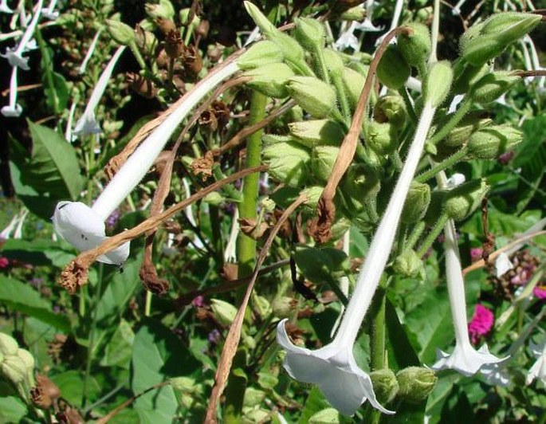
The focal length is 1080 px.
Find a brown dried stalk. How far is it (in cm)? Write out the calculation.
Pixel: (239, 319)
Edge pixels: (204, 421), (300, 194)
Size in the image = √((300 - 204)² + (421 - 194)²) = 246 px
True size ≈ 6.6 cm
Depth = focal length × true size / size in the image = 1080 × 6.6 / 246 = 29.0 cm
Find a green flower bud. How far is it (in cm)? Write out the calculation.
Pixel: (496, 35)
Edge pixels: (461, 55), (538, 14)
Size in the image = √((538 - 461)² + (55 - 14)²) = 87 px
True size ≈ 2.5 cm
Depth = focal length × true size / size in the image = 1080 × 2.5 / 87 = 31.0 cm
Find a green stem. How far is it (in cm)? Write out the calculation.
Pixel: (251, 186)
Edge pixels: (243, 276), (257, 92)
Size in the image = √((257 - 243)² + (276 - 92)²) = 185 px
True size ≈ 6.9 cm
Depth = focal length × true size / size in the image = 1080 × 6.9 / 185 = 40.3 cm
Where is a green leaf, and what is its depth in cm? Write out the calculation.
Pixel: (158, 371)
Edge pixels: (156, 423), (159, 323)
Size in the image = √((159 - 156)² + (423 - 323)²) = 100 px
True size ≈ 4.3 cm
Depth = focal length × true size / size in the image = 1080 × 4.3 / 100 = 46.4 cm
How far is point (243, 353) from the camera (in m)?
0.406
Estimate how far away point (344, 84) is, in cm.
33.4
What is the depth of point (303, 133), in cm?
32.7
